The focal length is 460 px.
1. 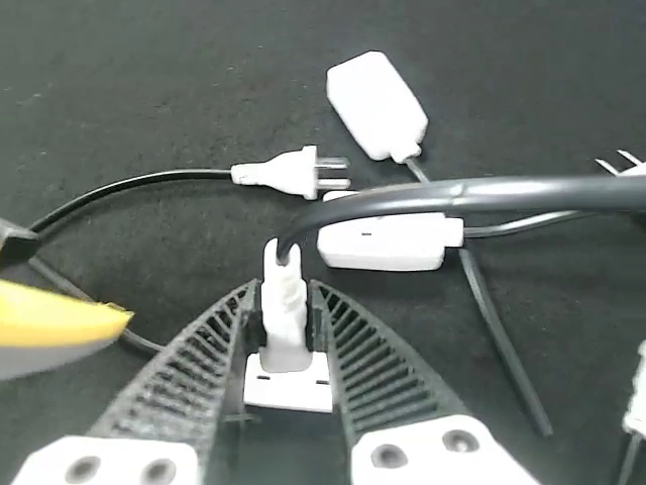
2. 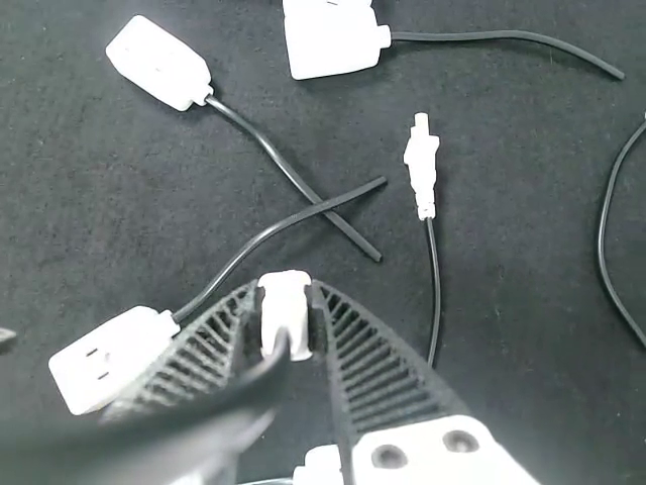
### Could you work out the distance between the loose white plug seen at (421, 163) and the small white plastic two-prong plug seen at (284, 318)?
About 134 millimetres.

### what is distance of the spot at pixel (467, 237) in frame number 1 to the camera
The spot at pixel (467, 237) in frame number 1 sits about 206 millimetres away.

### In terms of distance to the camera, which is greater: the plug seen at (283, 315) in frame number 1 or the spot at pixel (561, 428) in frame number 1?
The spot at pixel (561, 428) in frame number 1 is more distant.

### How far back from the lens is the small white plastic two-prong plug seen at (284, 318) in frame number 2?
Roughly 122 millimetres.

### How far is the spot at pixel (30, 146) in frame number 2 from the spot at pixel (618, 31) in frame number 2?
About 334 millimetres, straight-line.

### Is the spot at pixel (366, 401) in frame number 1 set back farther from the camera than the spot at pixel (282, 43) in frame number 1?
nope

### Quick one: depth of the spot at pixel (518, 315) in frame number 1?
Roughly 189 millimetres from the viewpoint.

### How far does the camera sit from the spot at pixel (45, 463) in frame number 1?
It's 71 millimetres away.

